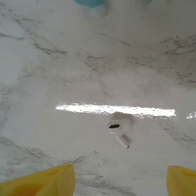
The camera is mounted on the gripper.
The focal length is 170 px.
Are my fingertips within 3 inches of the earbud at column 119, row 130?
yes
